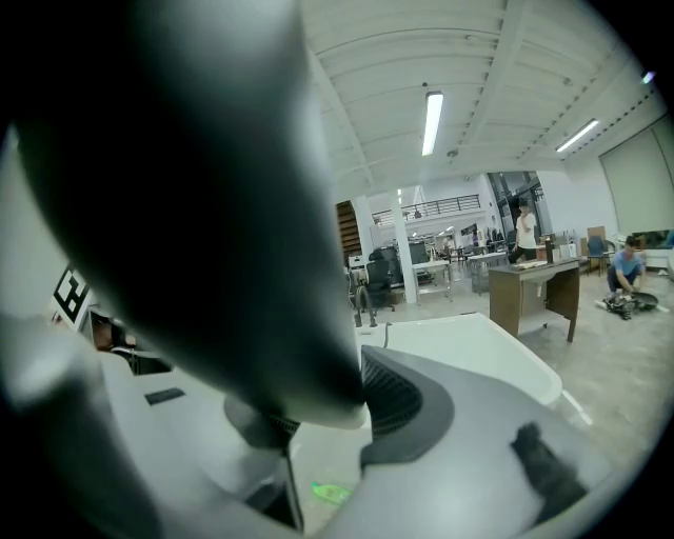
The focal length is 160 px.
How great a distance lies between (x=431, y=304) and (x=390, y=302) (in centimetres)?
91.9

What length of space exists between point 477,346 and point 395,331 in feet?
1.55

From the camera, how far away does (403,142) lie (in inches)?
86.96

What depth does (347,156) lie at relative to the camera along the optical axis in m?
2.52

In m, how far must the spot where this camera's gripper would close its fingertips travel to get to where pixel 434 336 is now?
0.90

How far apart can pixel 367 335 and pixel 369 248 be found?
135.51 inches

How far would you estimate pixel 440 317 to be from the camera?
7.438 ft

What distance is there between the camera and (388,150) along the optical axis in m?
2.41

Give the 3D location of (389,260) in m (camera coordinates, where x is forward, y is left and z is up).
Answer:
(3.373, -1.089, 0.185)

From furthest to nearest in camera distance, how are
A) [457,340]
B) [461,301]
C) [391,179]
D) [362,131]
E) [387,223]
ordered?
1. [387,223]
2. [391,179]
3. [461,301]
4. [362,131]
5. [457,340]

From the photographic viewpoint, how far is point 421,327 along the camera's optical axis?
0.88m

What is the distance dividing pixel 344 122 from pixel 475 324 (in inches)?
96.47

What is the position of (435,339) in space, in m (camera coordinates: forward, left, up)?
(0.731, -0.512, -0.376)

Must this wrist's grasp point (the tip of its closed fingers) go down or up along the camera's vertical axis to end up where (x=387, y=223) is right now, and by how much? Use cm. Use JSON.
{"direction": "up", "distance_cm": 163.3}

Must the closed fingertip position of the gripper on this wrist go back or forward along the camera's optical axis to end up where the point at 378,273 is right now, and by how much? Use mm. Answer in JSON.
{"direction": "forward", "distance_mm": 3262}

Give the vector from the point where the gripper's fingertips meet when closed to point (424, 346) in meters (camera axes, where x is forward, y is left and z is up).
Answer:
(0.601, -0.444, -0.344)

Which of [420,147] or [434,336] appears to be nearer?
[434,336]

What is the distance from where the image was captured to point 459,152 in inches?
91.68

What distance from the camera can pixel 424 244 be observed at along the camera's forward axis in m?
3.58

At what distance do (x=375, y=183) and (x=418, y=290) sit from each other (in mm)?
2633

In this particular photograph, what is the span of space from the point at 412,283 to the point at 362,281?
1.11 m

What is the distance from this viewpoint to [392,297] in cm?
352.6

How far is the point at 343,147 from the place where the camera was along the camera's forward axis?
2278 millimetres

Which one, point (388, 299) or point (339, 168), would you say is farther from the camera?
point (388, 299)

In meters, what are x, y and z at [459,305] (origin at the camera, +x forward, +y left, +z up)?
(2.492, -2.225, -0.680)

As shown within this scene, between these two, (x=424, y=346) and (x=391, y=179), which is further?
(x=391, y=179)

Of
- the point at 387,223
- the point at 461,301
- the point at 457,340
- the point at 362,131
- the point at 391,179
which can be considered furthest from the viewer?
the point at 387,223
